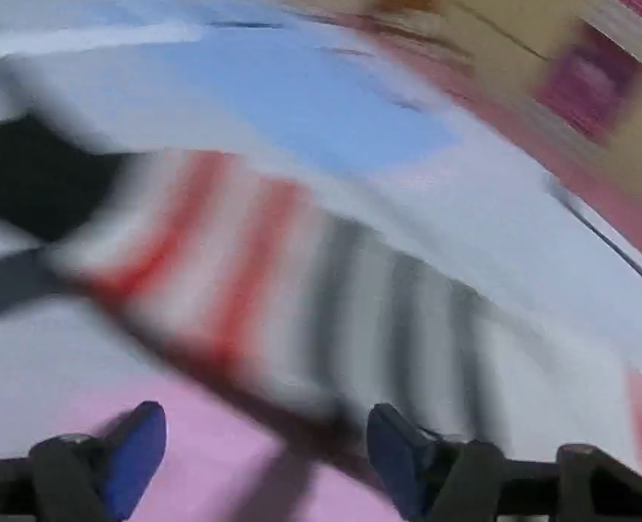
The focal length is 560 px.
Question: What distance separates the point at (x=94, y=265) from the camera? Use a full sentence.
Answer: From the lens, the point at (x=94, y=265) is about 18.8 centimetres away.

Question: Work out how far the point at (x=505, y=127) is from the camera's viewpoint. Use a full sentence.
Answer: The point at (x=505, y=127) has a depth from the camera of 170.0 centimetres.

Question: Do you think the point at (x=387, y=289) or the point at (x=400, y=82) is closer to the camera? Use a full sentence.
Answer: Of the point at (x=387, y=289) and the point at (x=400, y=82), the camera is closer to the point at (x=387, y=289).

